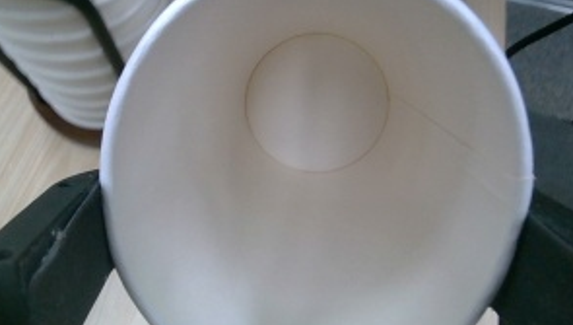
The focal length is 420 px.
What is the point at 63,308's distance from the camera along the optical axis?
6.7 cm

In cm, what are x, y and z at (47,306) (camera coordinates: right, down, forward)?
(-3.7, 2.2, 6.2)

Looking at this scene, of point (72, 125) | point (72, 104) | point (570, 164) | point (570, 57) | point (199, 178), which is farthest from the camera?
point (570, 57)

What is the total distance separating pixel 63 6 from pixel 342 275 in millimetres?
131

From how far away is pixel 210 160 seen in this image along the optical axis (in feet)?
0.381

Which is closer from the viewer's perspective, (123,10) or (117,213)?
(117,213)

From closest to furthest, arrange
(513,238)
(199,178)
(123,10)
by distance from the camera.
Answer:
1. (513,238)
2. (199,178)
3. (123,10)

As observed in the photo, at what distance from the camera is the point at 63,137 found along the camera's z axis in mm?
242

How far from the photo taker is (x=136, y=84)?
74 mm

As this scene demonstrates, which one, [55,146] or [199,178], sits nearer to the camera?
[199,178]

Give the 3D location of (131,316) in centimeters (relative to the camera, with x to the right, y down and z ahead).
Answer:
(-8.1, 8.0, 21.2)

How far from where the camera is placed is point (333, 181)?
0.147m

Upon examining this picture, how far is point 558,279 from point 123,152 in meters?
0.078

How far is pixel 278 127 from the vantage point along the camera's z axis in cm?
14.7

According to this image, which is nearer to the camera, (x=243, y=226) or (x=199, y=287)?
(x=199, y=287)

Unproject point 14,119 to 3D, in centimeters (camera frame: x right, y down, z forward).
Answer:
(-16.6, -2.6, 24.2)

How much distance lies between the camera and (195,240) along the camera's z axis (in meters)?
0.099

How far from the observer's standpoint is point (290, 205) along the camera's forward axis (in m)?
0.134

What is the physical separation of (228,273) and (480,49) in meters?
0.070

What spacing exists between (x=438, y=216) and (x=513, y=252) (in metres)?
0.020

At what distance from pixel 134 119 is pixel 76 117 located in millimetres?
169

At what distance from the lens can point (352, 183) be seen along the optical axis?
141mm
